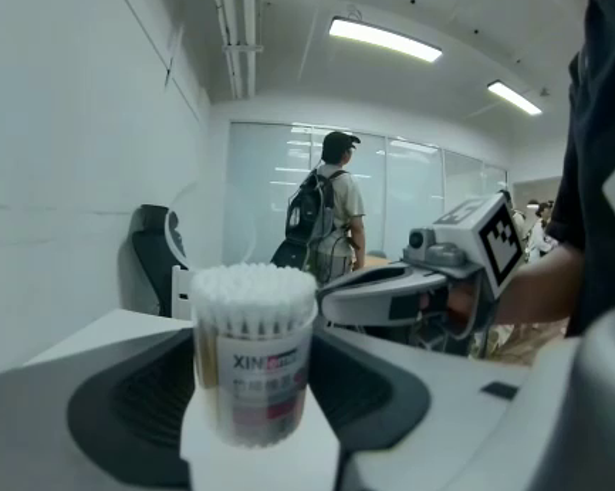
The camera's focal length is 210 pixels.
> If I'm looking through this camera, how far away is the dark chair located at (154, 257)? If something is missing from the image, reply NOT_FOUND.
98 centimetres.
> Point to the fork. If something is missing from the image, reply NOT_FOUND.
NOT_FOUND
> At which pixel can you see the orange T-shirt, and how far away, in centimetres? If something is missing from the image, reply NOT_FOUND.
NOT_FOUND
